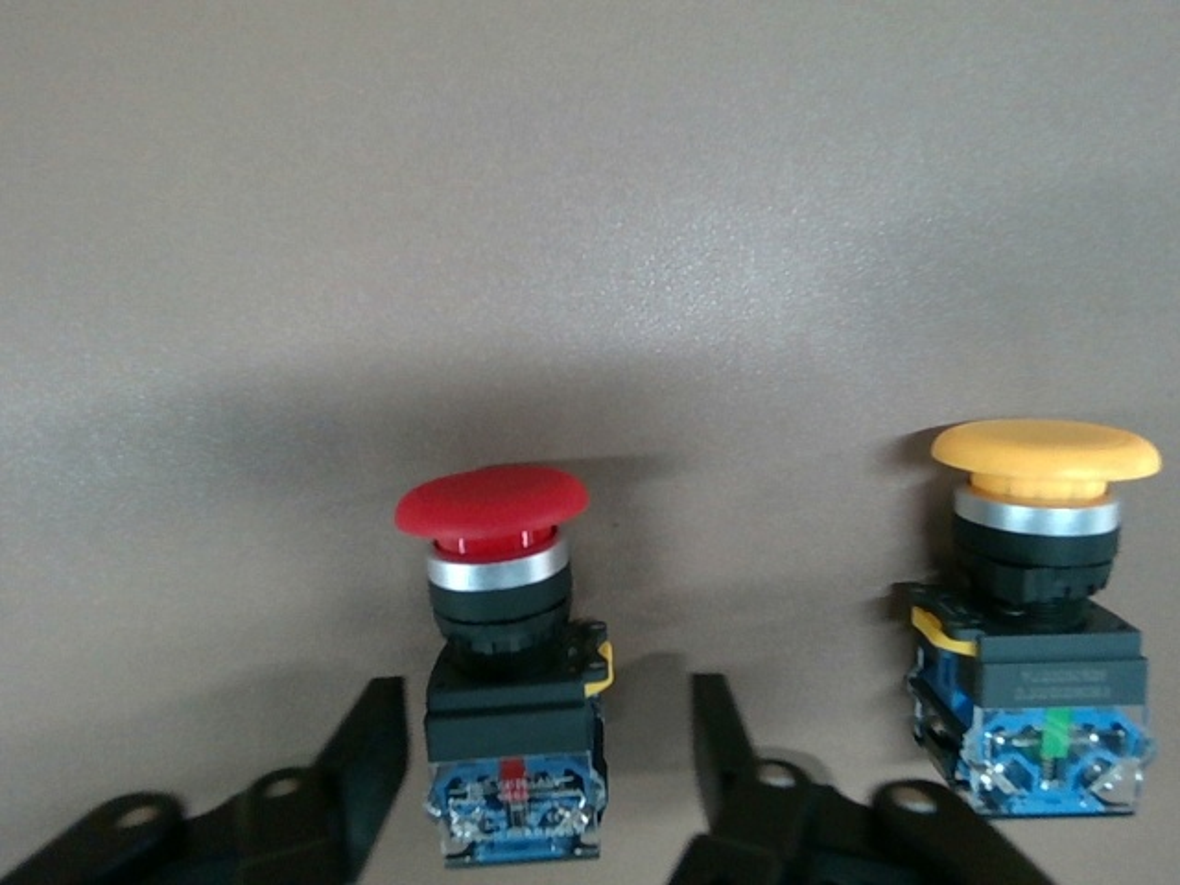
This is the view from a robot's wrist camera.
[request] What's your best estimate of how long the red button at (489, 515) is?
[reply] 3.9 centimetres.
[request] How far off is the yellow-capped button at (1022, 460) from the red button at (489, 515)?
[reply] 10.5 centimetres.
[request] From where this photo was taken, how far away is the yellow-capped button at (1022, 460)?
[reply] 13.9 centimetres.
